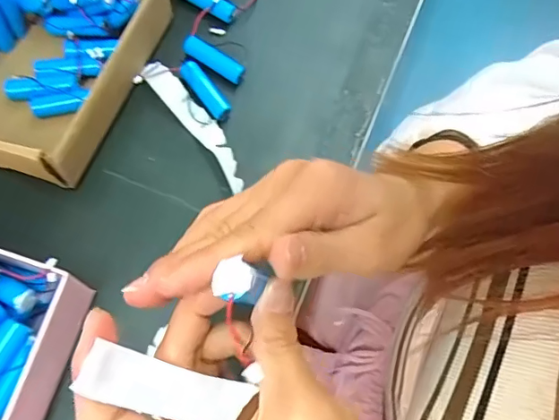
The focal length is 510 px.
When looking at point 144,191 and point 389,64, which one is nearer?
point 144,191

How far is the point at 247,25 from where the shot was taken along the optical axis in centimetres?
41.1

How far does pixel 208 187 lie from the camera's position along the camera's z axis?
0.359 m

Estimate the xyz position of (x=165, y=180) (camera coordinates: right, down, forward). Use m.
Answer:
(-0.081, -0.021, 0.360)

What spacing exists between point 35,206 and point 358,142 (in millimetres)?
233

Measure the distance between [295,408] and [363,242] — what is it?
7.0 centimetres

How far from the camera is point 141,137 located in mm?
363

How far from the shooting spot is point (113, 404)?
169mm

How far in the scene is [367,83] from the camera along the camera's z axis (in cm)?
39.7

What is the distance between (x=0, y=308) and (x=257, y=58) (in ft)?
0.801

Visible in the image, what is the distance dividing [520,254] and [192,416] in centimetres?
13.6

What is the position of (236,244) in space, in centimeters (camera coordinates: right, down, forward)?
(-1.6, 1.3, 19.0)

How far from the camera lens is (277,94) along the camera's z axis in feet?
1.265

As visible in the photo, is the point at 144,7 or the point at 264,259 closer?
the point at 264,259

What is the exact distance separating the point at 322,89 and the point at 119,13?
0.160m

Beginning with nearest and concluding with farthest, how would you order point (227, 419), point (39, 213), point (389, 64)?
point (227, 419) → point (39, 213) → point (389, 64)

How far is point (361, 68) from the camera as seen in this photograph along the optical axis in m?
0.403

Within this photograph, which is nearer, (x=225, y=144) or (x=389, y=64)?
(x=225, y=144)

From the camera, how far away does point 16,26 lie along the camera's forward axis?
0.367m

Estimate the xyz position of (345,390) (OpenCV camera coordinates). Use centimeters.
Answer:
(5.3, 14.5, 41.3)

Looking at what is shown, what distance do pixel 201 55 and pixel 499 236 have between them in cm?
27.0

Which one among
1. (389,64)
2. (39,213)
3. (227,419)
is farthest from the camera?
(389,64)

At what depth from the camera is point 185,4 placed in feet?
1.337
